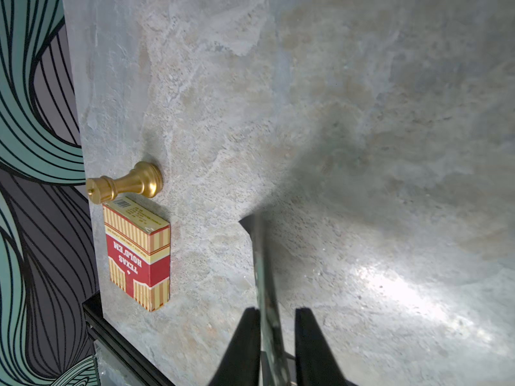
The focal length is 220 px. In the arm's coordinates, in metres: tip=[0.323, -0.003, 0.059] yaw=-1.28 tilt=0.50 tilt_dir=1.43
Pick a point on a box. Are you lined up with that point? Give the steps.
Box: pixel (137, 254)
Where the gripper would land: (313, 259)
Gap right in the image: about -0.156 m
Gap up in the image: about -0.024 m (measured in the arm's xy plane; from this camera angle, the point appears above the landing spot)
Image right, in the arm's axes = (cos(yaw), sin(yaw)) = (cos(-1.28), sin(-1.28)) = (0.287, -0.958)
Image up, in the arm's axes = (-sin(yaw), cos(yaw)) = (0.958, 0.287)
Move = gap right * image right + gap up * image up = -0.156 * (0.287, -0.958) + (-0.024) * (0.958, 0.287) = (-0.068, 0.143) m
New position = tip + move = (0.323, -0.003) + (-0.068, 0.143) = (0.255, 0.140) m
Distance to move = sqrt((-0.068)^2 + 0.143^2) = 0.158 m
Lined up (within 0.02 m)? 0.158 >= 0.02, so no
